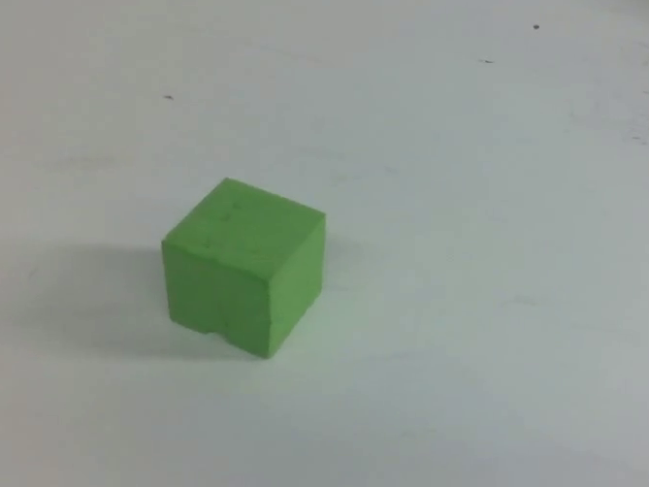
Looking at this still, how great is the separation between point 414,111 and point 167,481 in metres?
0.20

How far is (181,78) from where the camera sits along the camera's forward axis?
38.2 cm

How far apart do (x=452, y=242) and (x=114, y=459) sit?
138 mm

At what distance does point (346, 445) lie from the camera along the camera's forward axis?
24.7 cm

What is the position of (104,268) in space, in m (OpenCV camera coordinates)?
(-0.071, 0.008, 0.297)

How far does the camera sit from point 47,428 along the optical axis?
24.9 cm

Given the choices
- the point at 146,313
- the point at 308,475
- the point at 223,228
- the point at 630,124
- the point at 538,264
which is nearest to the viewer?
the point at 308,475

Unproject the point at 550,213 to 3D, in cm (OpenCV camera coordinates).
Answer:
(8.6, -1.2, 32.9)

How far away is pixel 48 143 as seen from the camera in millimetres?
344

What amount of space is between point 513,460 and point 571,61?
23.7 centimetres

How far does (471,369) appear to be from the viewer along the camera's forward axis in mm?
270

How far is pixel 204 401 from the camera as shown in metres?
0.26

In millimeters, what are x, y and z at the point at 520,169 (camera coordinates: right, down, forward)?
(79, -30, 349)

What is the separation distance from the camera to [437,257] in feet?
1.01

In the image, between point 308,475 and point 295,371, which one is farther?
point 295,371

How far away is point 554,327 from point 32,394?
0.526 feet

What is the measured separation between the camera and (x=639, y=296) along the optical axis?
297mm

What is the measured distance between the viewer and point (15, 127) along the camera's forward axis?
0.35 metres

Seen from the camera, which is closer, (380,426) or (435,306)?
(380,426)

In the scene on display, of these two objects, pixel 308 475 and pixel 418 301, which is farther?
pixel 418 301

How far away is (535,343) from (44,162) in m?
0.19

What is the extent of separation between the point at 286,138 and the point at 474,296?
10.8 centimetres

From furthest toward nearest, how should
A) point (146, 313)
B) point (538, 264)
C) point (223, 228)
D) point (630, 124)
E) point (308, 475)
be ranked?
point (630, 124) > point (538, 264) > point (146, 313) > point (223, 228) > point (308, 475)
